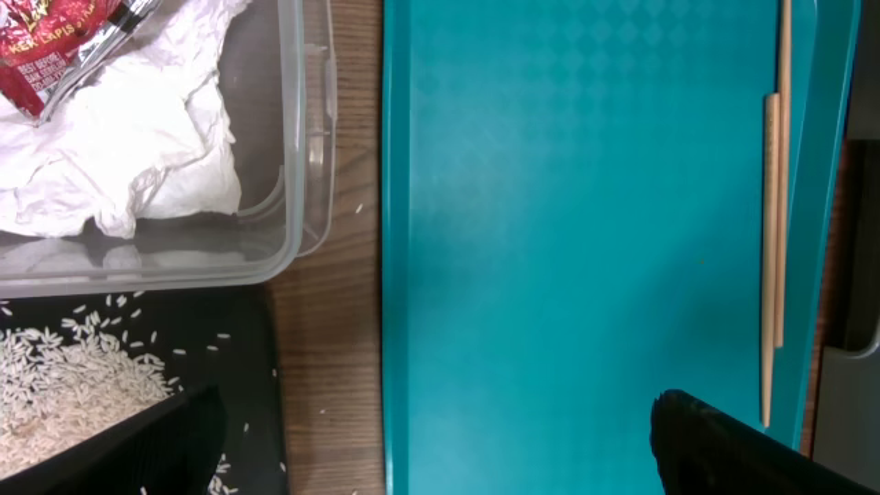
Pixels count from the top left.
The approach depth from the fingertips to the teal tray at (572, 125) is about 216 mm.
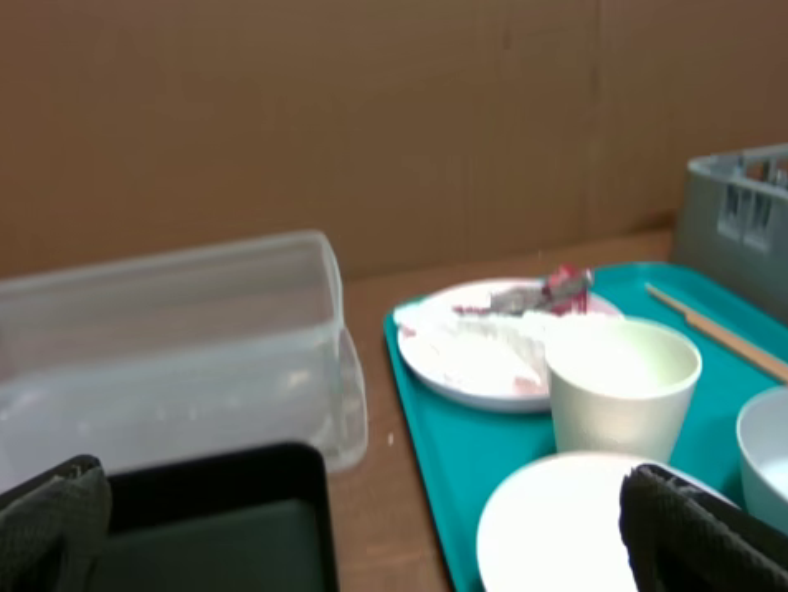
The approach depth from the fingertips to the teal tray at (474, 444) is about 210 mm.
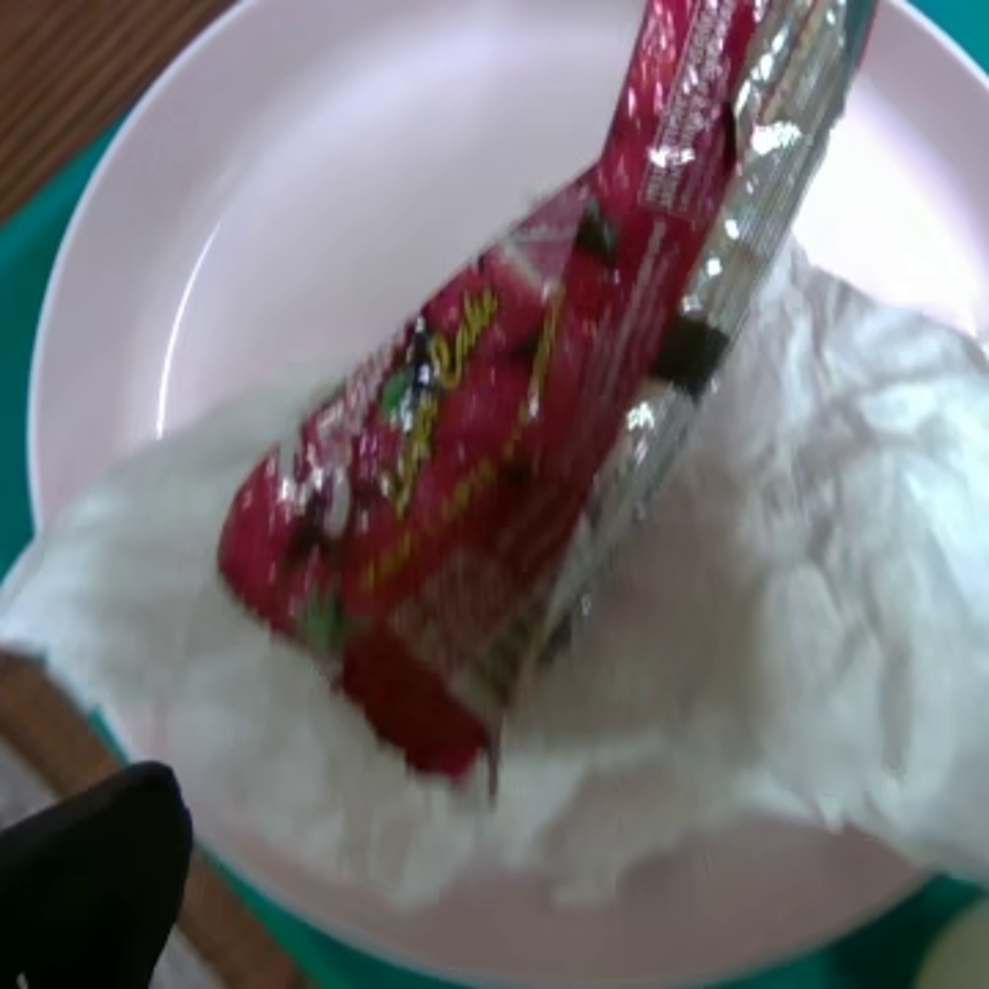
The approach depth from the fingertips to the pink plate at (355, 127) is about 98 mm.
